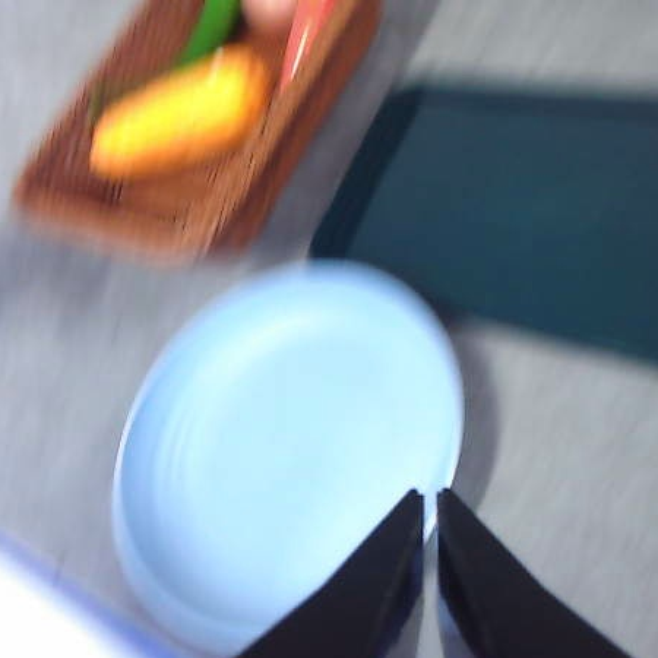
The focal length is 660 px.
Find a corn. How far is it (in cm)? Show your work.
Position in the image: (186, 117)
Edge pixels: (90, 164), (269, 77)
Size in the image = sqrt((269 - 90)^2 + (164 - 77)^2) = 199 px
Actual size: about 14.5 cm
Depth = focal length * actual size / size in the image = 660 * 14.5 / 199 = 48.1 cm
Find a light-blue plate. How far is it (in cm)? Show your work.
Position in the image: (306, 401)
Edge pixels: (115, 543), (447, 340)
Size in the image = sqrt((447 - 115)^2 + (543 - 340)^2) = 389 px
Actual size: about 21.4 cm
Depth = focal length * actual size / size in the image = 660 * 21.4 / 389 = 36.3 cm
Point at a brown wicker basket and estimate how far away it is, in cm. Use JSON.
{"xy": [212, 211], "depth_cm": 37.3}
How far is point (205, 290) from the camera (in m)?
0.437
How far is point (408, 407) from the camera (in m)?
0.347
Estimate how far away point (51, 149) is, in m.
0.463
